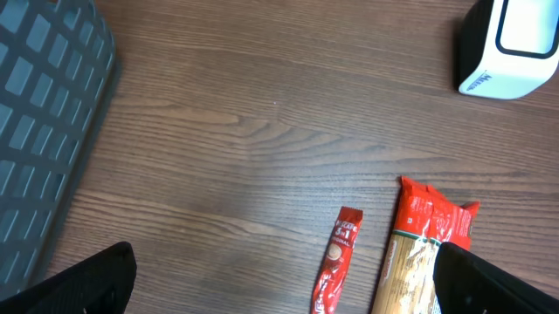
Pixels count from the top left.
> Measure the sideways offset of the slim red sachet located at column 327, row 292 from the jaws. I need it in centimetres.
right 5 cm
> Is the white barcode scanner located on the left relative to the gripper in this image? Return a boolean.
false
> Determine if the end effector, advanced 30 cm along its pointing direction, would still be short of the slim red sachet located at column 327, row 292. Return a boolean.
false
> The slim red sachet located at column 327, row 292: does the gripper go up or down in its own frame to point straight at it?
down
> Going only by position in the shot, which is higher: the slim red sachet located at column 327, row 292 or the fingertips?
the fingertips
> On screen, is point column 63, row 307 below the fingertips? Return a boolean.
true
